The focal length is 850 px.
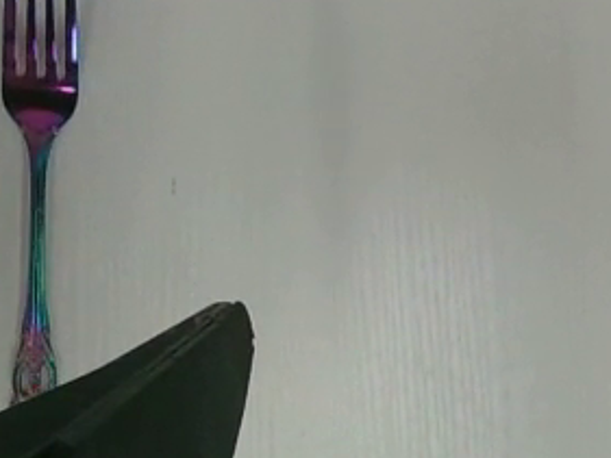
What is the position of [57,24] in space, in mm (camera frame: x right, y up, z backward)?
(-93, 78, -345)

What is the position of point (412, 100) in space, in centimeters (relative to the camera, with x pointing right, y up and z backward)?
(4.8, 5.8, -38.0)

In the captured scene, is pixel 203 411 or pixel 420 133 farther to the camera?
pixel 420 133

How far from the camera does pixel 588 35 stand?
1.318 ft

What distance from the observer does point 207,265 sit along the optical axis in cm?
35.9

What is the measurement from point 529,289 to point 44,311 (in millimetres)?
208

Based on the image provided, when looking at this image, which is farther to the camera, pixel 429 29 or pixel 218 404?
pixel 429 29

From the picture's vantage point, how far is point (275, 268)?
0.366 metres

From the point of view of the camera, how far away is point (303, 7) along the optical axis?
1.209 feet

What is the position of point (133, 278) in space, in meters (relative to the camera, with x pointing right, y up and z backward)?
(-0.066, -0.020, -0.353)

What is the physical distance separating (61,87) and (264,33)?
8.2 centimetres

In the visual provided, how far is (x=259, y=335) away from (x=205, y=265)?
3.7 centimetres

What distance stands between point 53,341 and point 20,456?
26.8 centimetres

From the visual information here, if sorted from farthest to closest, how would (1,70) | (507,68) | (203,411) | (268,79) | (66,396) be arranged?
1. (507,68)
2. (268,79)
3. (1,70)
4. (203,411)
5. (66,396)

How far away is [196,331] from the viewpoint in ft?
0.433

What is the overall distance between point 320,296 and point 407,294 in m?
0.040

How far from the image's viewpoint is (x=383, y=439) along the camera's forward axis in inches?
14.83

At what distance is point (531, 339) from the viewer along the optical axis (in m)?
0.392

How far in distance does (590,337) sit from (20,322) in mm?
250

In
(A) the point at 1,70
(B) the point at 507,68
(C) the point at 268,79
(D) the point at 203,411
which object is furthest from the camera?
(B) the point at 507,68

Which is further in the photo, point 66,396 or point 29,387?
point 29,387

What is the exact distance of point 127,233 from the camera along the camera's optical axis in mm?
352

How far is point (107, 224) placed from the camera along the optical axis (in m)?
0.351
